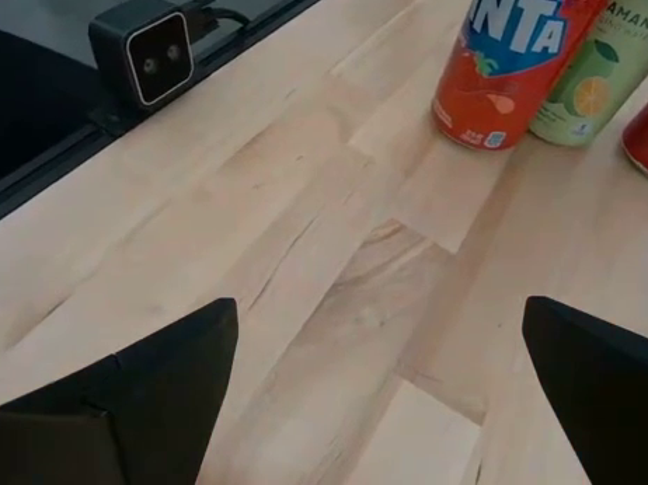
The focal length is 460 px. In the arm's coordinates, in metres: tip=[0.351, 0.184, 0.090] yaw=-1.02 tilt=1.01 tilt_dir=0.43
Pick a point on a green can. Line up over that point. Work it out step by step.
Green can: pixel (613, 44)
Where the gripper would land: (324, 423)
Gap right in the picture ≈ 0.144 m
Gap up in the picture ≈ 0.184 m
Picture right, in the arm's axes = (cos(yaw), sin(yaw)) = (cos(-1.02), sin(-1.02)) = (0.523, -0.852)
Picture up, in the arm's axes = (-sin(yaw), cos(yaw)) = (0.852, 0.523)
Move = gap right * picture right + gap up * picture up = 0.144 * (0.523, -0.852) + 0.184 * (0.852, 0.523) = (0.232, -0.026) m
Goal = tip + move = (0.351, 0.184) + (0.232, -0.026) = (0.583, 0.158) m
Length of the move = sqrt(0.232^2 + (-0.026)^2) = 0.233 m
Lined up already (within 0.02 m)? 0.233 >= 0.02, so no
